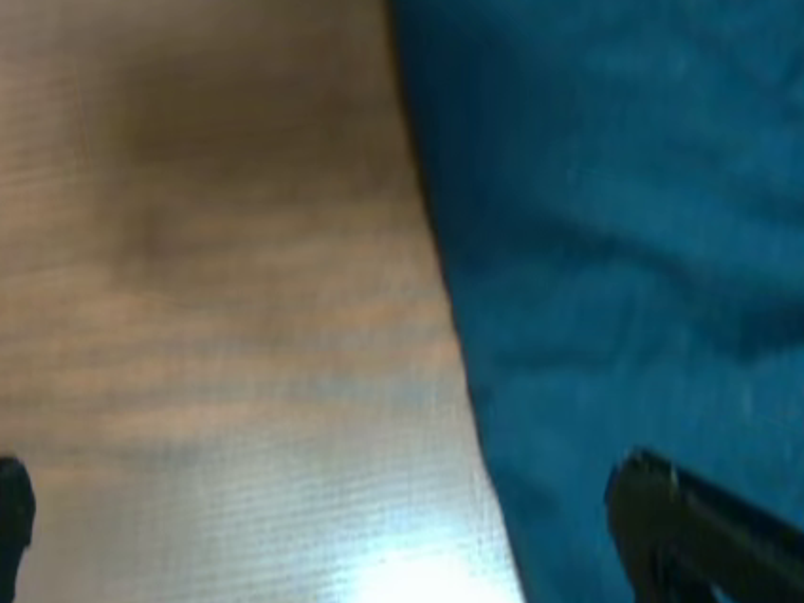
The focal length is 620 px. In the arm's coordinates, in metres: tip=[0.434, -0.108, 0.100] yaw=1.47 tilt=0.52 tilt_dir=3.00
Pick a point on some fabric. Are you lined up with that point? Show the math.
Fabric: at (664, 74)
Going straight down, the gripper lands at: (310, 391)
Gap right in the picture ≈ 0.120 m
Gap up in the picture ≈ 0.110 m
Picture right, in the arm's axes = (cos(yaw), sin(yaw)) = (cos(1.47), sin(1.47)) = (0.101, 0.995)
Picture up, in the arm's axes = (-sin(yaw), cos(yaw)) = (-0.995, 0.101)
Move = gap right · picture right + gap up · picture up = 0.120 · (0.101, 0.995) + 0.110 · (-0.995, 0.101) = (-0.097, 0.131) m
Goal = tip + move = (0.434, -0.108) + (-0.097, 0.131) = (0.337, 0.023) m
Length of the move = √((-0.097)² + 0.131²) = 0.163 m
Lined up (within 0.02 m)? 0.163 ≥ 0.02, so no
